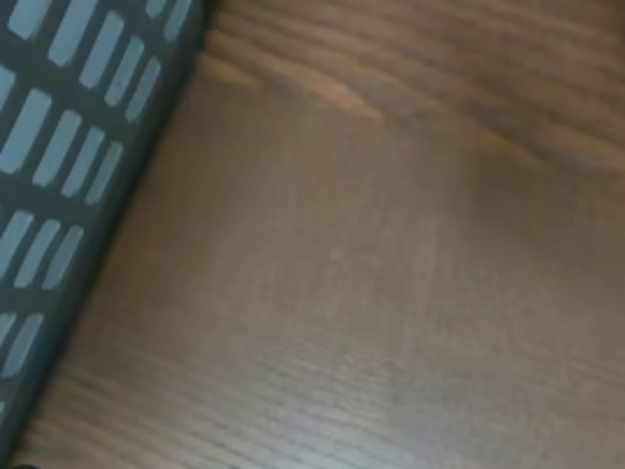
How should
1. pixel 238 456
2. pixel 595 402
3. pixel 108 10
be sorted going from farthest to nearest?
pixel 238 456
pixel 595 402
pixel 108 10

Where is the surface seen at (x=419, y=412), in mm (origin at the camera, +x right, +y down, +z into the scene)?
(47, 77, 323)

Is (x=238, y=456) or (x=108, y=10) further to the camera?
(x=238, y=456)

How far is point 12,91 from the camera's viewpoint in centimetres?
22.4

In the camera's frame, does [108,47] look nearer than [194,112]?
Yes

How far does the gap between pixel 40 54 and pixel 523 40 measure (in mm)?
207

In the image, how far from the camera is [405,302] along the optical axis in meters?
0.330

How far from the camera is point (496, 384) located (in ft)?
1.042

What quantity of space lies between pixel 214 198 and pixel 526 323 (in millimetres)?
151

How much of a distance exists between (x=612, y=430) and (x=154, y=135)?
240 millimetres

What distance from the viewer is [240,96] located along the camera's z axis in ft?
1.173

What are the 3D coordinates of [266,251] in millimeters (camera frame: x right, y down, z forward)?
(-20, 8, 345)

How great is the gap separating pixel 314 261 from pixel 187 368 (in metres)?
0.074

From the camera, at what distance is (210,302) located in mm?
347

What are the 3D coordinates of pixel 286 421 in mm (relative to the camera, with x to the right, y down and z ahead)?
(-10, 82, 333)

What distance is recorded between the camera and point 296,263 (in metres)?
0.342

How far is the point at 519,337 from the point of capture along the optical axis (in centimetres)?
31.8

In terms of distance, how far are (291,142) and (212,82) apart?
0.048m

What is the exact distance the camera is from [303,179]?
34.6 centimetres

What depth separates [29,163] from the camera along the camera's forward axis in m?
0.248

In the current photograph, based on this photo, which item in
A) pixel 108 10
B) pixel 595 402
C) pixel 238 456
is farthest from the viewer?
pixel 238 456

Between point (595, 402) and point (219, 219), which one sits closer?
point (595, 402)

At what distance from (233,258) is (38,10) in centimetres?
15.2
